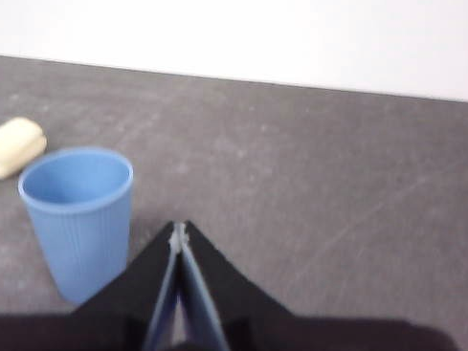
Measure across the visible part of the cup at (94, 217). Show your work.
Actual size ≈ 7.1 cm
Endpoints: (38, 239), (130, 203)
Apparent size = √((130 - 38)² + (239 - 203)²) = 99 px
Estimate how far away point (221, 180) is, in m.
0.502
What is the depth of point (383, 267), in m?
0.379
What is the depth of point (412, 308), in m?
0.340
